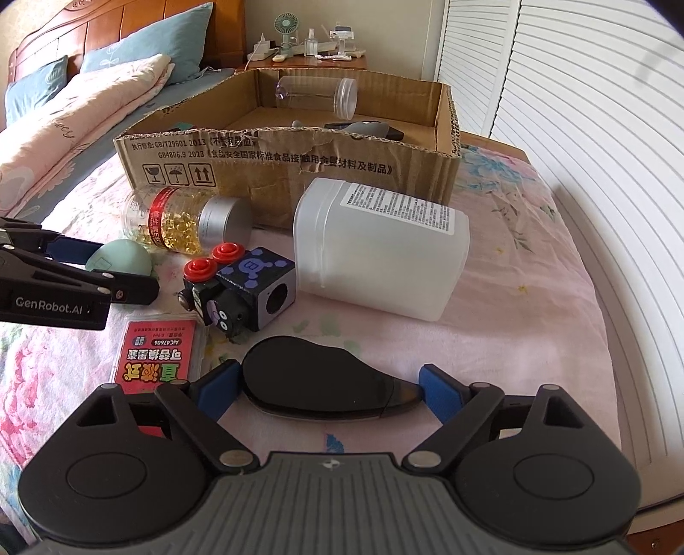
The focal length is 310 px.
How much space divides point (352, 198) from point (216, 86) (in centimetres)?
26.6

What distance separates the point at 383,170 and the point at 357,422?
12.9 centimetres

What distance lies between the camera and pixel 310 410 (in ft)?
0.40

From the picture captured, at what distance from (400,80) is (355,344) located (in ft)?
1.05

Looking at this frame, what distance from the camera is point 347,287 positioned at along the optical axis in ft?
0.54

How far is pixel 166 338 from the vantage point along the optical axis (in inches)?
6.10

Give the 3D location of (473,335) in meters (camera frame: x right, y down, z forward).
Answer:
(0.082, 0.024, 0.170)

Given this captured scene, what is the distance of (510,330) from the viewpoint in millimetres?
171

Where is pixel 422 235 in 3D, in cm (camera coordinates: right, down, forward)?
(4.0, -2.6, 13.6)

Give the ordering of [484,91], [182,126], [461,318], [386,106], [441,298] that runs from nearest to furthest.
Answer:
[441,298]
[461,318]
[182,126]
[386,106]
[484,91]

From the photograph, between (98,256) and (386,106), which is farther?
(386,106)

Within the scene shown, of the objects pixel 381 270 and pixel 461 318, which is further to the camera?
pixel 461 318

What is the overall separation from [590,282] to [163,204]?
0.32 meters

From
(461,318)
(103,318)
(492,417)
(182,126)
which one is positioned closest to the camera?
(492,417)

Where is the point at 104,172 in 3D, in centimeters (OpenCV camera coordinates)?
(-28.9, -15.4, 30.8)

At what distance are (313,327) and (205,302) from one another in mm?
60

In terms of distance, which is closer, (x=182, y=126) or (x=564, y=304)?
(x=564, y=304)

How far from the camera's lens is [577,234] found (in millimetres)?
359

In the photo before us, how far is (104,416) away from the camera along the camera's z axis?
0.07 m

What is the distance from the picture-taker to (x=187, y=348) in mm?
152

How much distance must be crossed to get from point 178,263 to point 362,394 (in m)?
0.16

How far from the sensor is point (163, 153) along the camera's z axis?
0.19 metres

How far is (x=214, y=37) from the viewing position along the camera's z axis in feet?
2.98
